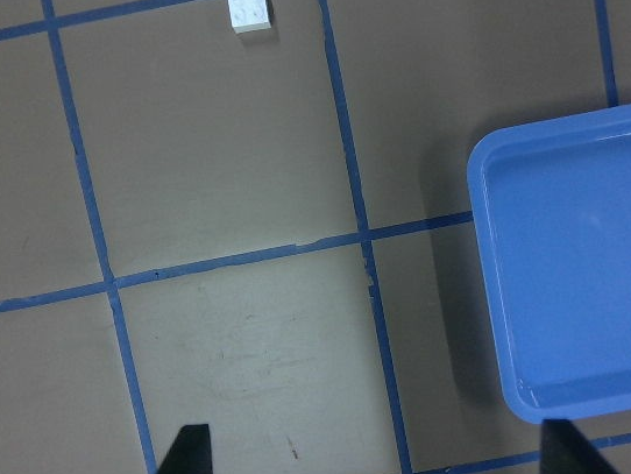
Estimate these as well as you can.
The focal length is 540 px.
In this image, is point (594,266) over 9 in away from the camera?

yes

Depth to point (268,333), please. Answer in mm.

About 502 mm.

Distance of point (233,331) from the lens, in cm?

50 cm, roughly.

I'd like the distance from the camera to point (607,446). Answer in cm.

About 50 cm from the camera.

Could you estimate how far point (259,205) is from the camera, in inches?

Maybe 19 in.

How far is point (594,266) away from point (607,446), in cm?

Roughly 18 cm in a straight line.

